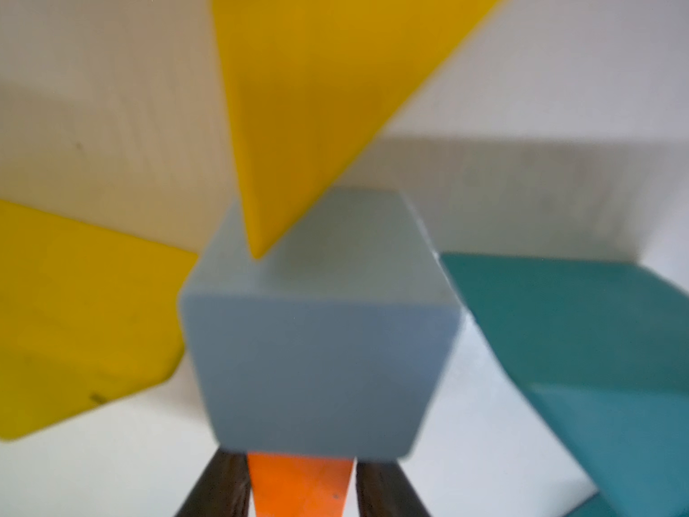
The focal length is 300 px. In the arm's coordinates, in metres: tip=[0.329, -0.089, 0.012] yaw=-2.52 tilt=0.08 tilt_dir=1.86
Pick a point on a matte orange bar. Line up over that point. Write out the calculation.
Matte orange bar: at (301, 494)
Going straight down, the gripper lands at: (304, 438)
Gap right in the image ≈ 0.000 m
Gap up in the image ≈ -0.006 m
Image right, in the arm's axes = (cos(yaw), sin(yaw)) = (cos(-2.52), sin(-2.52)) = (-0.813, -0.582)
Image up, in the arm's axes = (-sin(yaw), cos(yaw)) = (0.582, -0.813)
Move = gap right * image right + gap up * image up = 0.000 * (-0.813, -0.582) + (-0.006) * (0.582, -0.813) = (-0.003, 0.005) m
Target = tip + move = (0.329, -0.089) + (-0.003, 0.005) = (0.326, -0.084) m
Distance to move = sqrt((-0.003)^2 + 0.005^2) = 0.006 m
Lined up before moving (within 0.02 m)? 0.006 < 0.02, so yes
